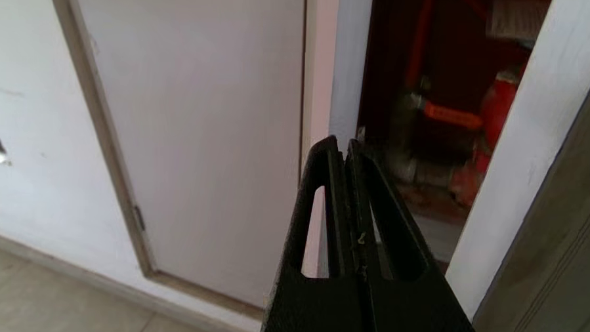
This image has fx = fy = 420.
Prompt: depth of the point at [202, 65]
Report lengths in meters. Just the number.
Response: 0.868

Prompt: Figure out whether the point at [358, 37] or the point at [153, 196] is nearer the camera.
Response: point at [358, 37]

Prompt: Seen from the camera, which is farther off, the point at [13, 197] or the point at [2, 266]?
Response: point at [2, 266]

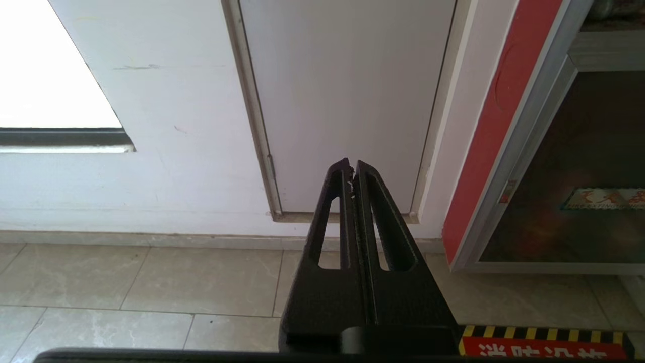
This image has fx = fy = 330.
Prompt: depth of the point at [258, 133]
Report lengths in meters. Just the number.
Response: 1.034

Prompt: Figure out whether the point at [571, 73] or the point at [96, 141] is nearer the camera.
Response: point at [571, 73]

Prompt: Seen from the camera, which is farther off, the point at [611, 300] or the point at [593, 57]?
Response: point at [611, 300]

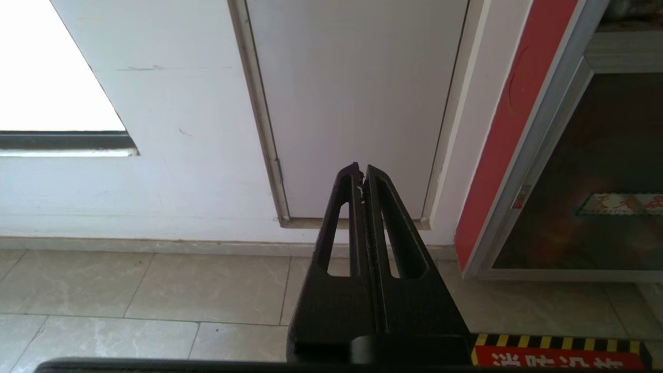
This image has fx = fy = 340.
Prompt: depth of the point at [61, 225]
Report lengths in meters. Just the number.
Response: 1.398

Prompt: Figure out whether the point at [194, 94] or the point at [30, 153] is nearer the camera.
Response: point at [194, 94]

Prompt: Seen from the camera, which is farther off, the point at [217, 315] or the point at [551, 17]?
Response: point at [217, 315]

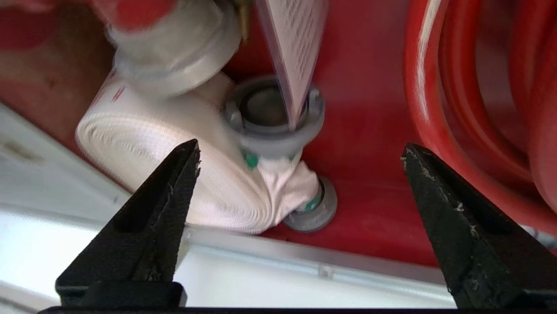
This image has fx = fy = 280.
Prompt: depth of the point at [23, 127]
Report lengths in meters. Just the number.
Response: 0.264

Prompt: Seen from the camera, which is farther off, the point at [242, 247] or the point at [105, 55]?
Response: point at [242, 247]

